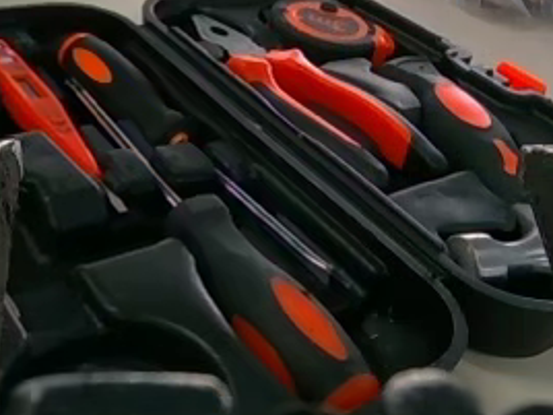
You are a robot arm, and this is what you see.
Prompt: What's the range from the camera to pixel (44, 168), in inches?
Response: 10.0 inches

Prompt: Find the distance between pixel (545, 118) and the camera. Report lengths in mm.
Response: 372 millimetres

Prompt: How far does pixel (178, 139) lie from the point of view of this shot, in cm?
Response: 29.7 centimetres

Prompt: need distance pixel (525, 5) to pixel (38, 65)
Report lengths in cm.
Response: 38.0 centimetres

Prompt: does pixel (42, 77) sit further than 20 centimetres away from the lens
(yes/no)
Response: yes

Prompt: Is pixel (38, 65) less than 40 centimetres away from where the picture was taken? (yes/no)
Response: yes

